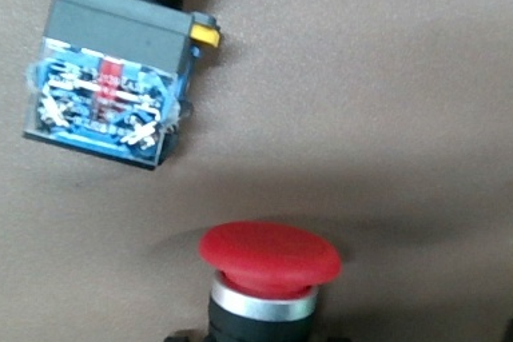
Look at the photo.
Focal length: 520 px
In the real world, how long is the red-capped button seen at (271, 259)? Answer in m.
0.038 meters.
